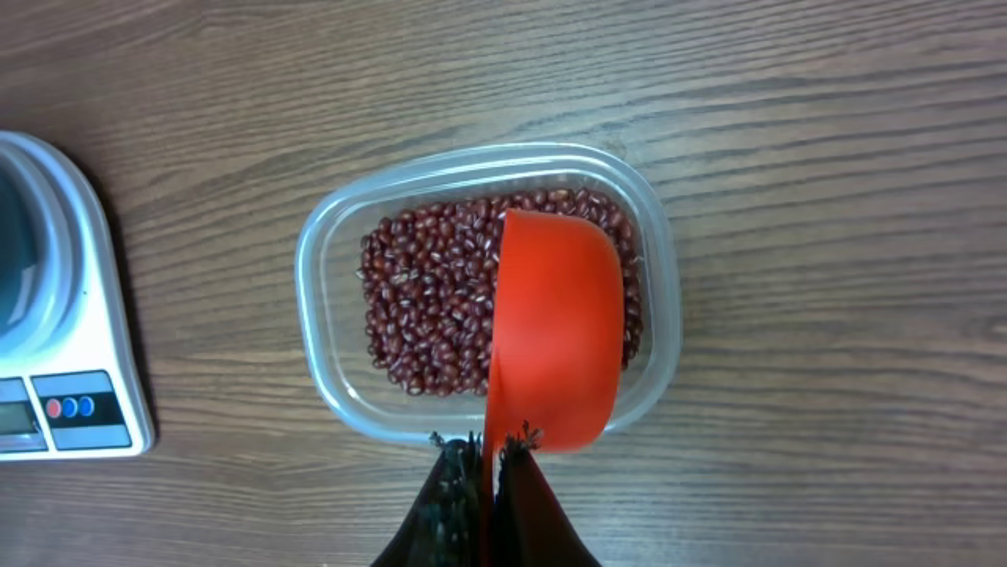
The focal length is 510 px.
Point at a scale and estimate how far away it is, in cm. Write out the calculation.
Location: (74, 416)
Edge pixels: (77, 167), (77, 457)
Apparent span = 457 - 167 = 290 px
Real span ≈ 19.5 cm
Distance = focal length * real span / apparent span = 510 * 19.5 / 290 = 34.3 cm
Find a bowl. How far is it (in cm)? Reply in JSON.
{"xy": [466, 174], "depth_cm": 20.4}
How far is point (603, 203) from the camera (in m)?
0.224
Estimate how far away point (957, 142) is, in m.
0.224
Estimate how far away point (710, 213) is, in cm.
25.1
